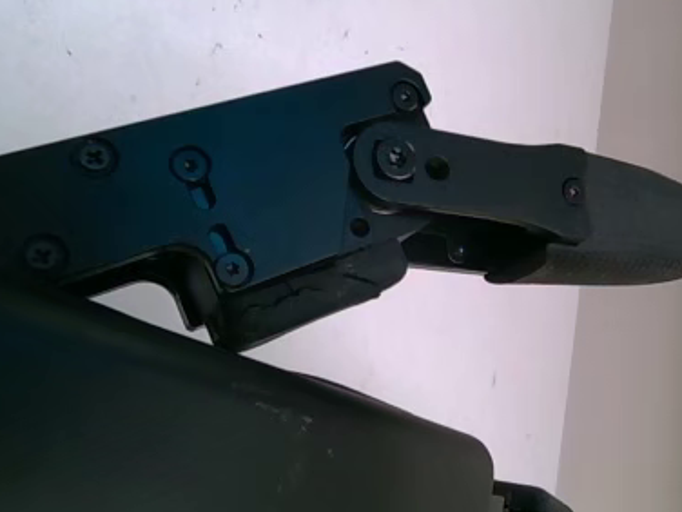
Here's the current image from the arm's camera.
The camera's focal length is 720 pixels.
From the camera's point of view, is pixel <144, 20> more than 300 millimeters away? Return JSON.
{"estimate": false}

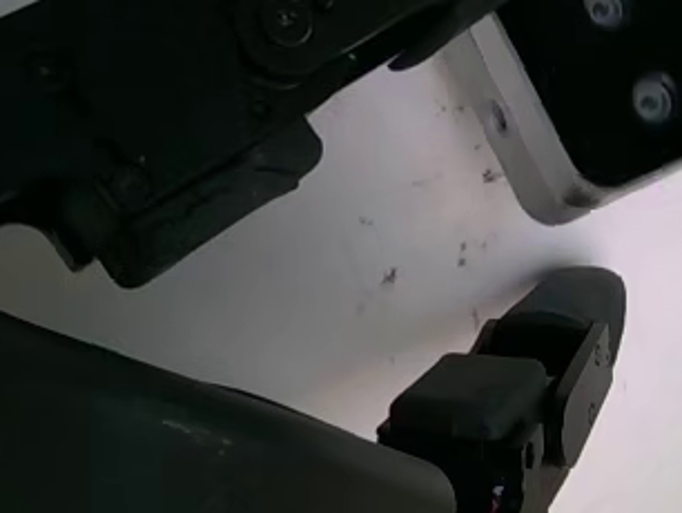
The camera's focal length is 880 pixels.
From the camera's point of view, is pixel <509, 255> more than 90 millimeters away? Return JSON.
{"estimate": true}

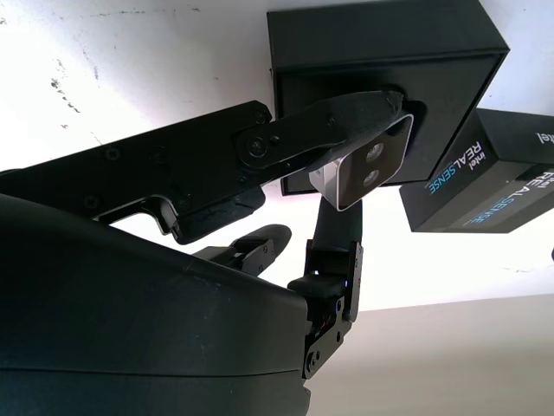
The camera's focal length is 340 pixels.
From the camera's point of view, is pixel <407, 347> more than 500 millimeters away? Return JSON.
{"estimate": true}

